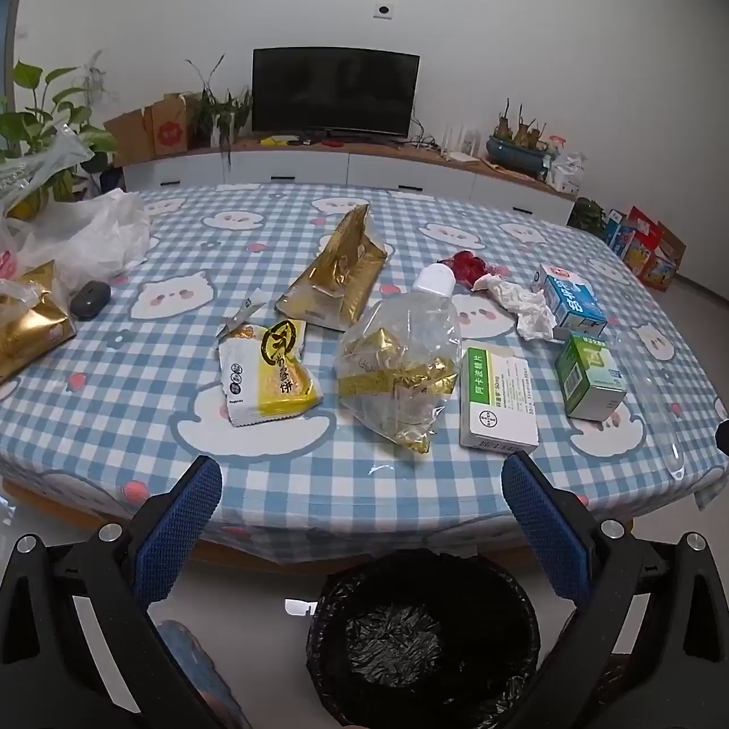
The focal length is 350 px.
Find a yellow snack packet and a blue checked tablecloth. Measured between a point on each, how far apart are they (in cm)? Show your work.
Yellow snack packet: pixel (269, 374), depth ~ 27.5 cm
Blue checked tablecloth: pixel (306, 491), depth ~ 22.6 cm
Gap across the image ~ 8.6 cm
Depth gap = 27.5 - 22.6 = 4.9 cm
Distance = sqrt(gap across the image**2 + depth gap**2) = sqrt(8.6**2 + 4.9**2) = 9.9 cm
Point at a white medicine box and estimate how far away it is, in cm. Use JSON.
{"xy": [499, 397], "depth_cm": 27.0}
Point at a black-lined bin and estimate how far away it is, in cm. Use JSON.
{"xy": [422, 638], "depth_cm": 48.7}
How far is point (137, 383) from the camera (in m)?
0.267
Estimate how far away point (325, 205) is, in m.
0.547
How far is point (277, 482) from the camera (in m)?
0.228
